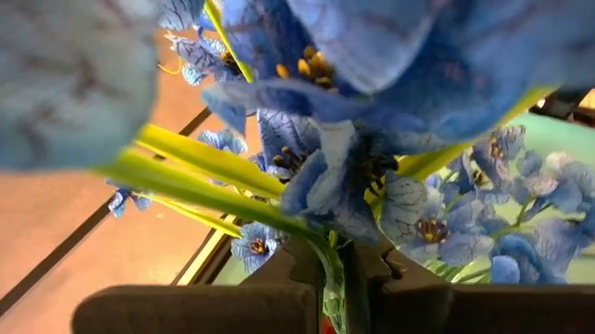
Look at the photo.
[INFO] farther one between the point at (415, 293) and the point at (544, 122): point at (544, 122)
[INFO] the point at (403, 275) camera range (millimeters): 61
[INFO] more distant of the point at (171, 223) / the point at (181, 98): point at (181, 98)
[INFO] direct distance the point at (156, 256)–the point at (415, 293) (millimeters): 1509
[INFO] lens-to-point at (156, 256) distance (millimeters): 1348
